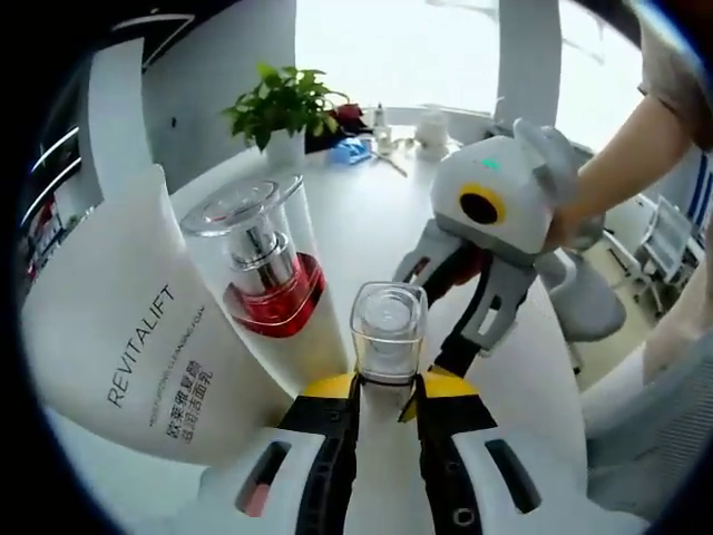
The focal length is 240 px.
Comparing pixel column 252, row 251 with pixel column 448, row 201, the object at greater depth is pixel column 448, row 201.
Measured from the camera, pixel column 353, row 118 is 101.5 centimeters away.
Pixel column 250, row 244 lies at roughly 6.3 centimeters from the camera.
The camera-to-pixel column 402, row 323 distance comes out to 9.1 centimeters.
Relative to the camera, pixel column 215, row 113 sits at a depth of 151.8 centimeters.
